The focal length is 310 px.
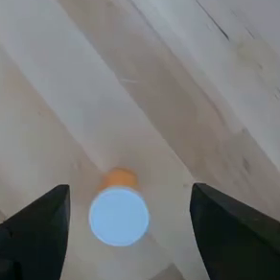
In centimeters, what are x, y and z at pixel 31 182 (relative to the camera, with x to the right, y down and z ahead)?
(-7.0, 2.8, 19.3)

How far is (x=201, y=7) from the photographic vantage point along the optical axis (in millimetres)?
189

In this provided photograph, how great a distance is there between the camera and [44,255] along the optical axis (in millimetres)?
72

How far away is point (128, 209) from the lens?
0.441ft

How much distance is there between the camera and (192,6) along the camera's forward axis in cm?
18.9

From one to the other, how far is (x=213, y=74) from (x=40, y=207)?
14.5 cm

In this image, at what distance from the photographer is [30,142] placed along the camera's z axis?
0.625 feet

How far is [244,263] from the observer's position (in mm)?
76

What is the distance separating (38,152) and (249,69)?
0.455 feet

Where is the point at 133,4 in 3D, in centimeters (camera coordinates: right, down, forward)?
(-0.4, -8.1, 18.7)

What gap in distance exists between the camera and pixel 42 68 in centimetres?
18.7

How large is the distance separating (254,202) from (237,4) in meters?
0.121

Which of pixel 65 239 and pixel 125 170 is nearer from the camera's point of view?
pixel 65 239

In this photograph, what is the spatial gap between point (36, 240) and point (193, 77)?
0.151 meters

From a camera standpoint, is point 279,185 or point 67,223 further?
point 279,185

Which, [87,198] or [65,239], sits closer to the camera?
[65,239]

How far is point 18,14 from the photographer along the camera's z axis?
18.2cm
